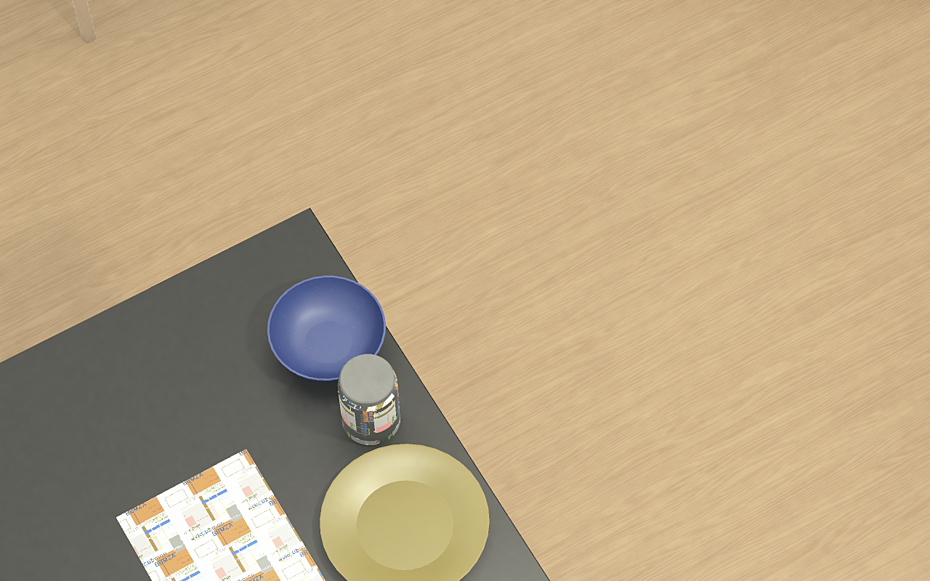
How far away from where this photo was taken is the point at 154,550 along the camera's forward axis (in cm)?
363.9

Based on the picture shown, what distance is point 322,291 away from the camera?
3804 mm

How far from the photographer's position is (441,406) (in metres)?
4.666

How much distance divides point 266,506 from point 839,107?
69.57 inches

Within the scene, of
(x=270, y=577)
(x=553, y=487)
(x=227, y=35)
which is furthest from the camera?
(x=227, y=35)

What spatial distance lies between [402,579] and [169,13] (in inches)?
72.15

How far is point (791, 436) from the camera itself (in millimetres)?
4628

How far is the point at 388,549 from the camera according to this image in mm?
3630

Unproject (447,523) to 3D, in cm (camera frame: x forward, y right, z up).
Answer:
(364.8, -2.4, -33.1)

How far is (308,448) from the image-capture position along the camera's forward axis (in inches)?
146.13

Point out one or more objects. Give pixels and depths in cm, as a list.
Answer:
- plate (404, 516): 365.4 cm
- bowl (325, 326): 380.2 cm

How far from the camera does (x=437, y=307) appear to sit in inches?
187.54

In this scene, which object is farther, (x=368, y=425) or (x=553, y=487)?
(x=553, y=487)

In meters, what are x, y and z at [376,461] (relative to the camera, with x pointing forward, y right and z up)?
(3.684, -0.126, -0.245)

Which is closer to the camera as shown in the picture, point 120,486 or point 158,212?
point 120,486

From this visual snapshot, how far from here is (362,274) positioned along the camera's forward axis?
4.799 m

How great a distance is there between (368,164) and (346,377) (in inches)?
53.24

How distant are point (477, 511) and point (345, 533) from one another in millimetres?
190
